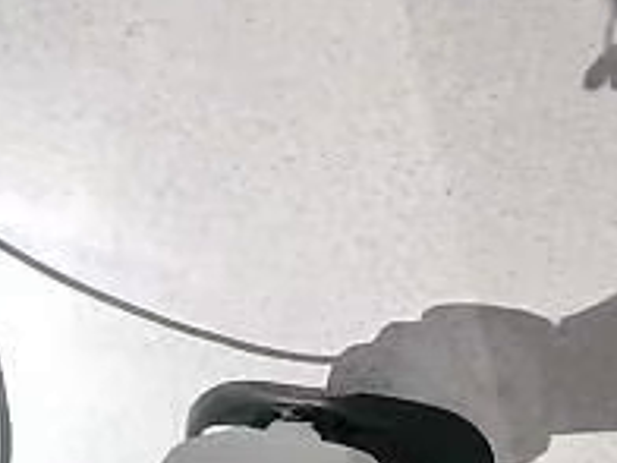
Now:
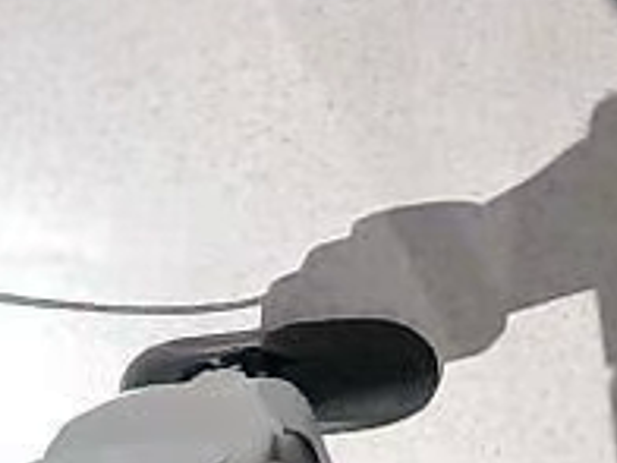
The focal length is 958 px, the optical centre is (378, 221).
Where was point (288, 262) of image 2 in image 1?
[364, 332]
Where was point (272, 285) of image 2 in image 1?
[346, 349]
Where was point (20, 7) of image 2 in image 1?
[191, 37]
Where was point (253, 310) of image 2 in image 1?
[322, 368]
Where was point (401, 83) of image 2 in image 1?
[522, 189]
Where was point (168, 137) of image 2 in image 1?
[294, 186]
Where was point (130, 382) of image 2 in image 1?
[209, 413]
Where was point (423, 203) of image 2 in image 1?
[516, 307]
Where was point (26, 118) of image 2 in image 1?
[170, 138]
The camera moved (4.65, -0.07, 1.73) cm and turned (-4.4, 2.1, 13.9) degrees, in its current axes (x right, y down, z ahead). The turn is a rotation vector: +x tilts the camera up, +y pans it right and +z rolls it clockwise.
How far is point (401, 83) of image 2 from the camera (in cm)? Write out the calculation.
In image 1: (522, 189)
Lens distortion: small
Without the rotation = (522, 189) rotated by (4.4, -2.1, -13.9) degrees = (467, 86)
Disparity in x = 467 - 401 = 66 px
Pixels from centre = 467 - 378 = 89 px
Depth = (focal length * move right - pixels from centre * move ahead) / disparity = (958 * 4.65 - 89 * 1.73) / 66 = (4454.7 - 153.97) / 66 = 4300.73 / 66 = 65.2 cm
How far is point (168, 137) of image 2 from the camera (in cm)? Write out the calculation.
In image 1: (294, 186)
Lens distortion: small
Without the rotation = (294, 186) rotated by (4.4, -2.1, -13.9) degrees = (243, 138)
Disparity in x = 243 - 168 = 75 px
Pixels from centre = 243 - 378 = -135 px
Depth = (focal length * move right - pixels from centre * move ahead) / disparity = (958 * 4.65 - (-135) * 1.73) / 75 = (4454.7 - (-233.55)) / 75 = 4688.25 / 75 = 62.5 cm
